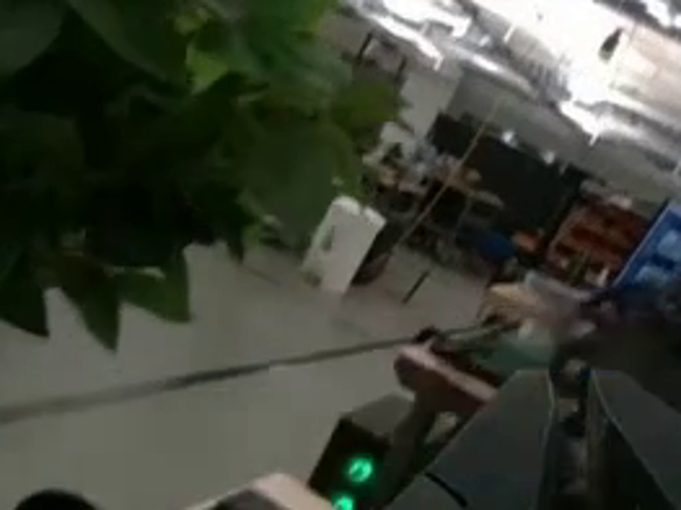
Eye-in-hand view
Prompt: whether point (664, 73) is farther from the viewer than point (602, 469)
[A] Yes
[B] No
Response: [A] Yes

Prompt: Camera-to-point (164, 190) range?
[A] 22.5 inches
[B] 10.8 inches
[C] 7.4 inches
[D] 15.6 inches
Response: [B] 10.8 inches

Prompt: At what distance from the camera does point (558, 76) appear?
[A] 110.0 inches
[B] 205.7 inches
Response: [B] 205.7 inches

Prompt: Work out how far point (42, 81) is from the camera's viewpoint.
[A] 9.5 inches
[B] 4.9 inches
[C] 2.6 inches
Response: [A] 9.5 inches

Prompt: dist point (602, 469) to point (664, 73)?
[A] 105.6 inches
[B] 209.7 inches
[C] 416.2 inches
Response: [B] 209.7 inches

